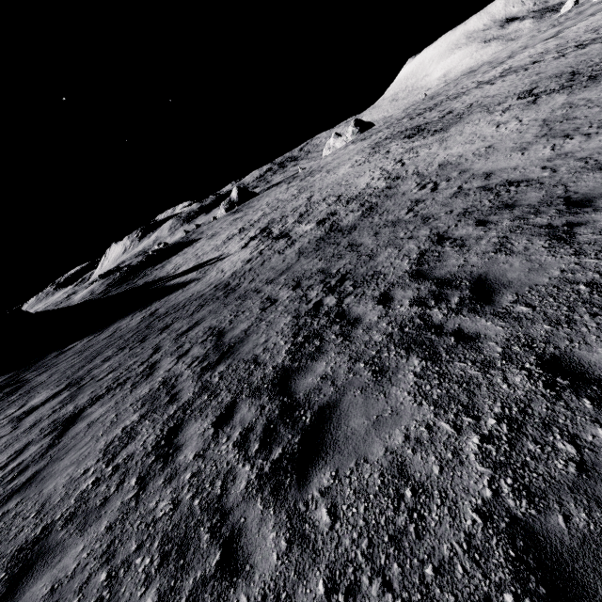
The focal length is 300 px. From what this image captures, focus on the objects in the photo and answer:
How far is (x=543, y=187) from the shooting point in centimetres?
879

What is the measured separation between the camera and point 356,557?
8.57 feet

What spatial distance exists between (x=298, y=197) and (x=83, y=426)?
34196 millimetres

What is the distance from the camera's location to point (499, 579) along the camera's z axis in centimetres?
215

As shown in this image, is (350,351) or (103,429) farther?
(103,429)

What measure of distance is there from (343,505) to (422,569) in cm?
86

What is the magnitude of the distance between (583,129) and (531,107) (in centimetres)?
905

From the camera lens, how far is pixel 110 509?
426 cm

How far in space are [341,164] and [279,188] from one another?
24654 mm

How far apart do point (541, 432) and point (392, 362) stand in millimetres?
2055

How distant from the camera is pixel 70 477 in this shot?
5.35 m

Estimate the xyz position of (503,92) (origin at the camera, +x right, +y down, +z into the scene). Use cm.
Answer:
(1896, -1949, 2816)

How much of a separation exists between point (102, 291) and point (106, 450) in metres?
51.5

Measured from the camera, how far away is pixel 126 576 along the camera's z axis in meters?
3.27

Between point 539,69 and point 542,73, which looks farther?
point 539,69

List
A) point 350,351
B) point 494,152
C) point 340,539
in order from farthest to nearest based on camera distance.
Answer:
point 494,152 > point 350,351 > point 340,539

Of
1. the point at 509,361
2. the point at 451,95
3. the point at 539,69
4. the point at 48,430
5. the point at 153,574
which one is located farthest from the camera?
the point at 451,95

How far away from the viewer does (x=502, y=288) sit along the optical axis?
5.35m

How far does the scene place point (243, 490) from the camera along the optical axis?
3.69 meters

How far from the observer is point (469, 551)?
2352mm

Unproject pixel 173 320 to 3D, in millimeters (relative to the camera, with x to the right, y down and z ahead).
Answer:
(-5521, 835, 13039)

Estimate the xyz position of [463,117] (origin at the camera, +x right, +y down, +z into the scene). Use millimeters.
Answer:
(14858, -16839, 27562)
